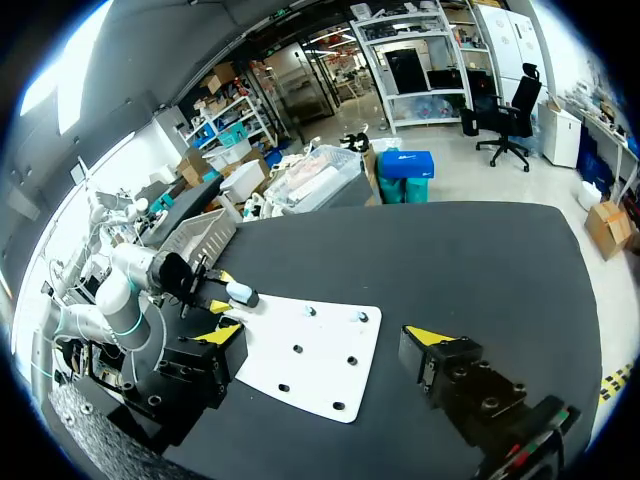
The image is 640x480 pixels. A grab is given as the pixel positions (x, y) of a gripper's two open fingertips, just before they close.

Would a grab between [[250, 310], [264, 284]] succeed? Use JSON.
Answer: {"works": false, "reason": "off_balance"}

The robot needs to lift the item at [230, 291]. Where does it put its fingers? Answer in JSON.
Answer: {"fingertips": [[226, 299], [241, 278]]}

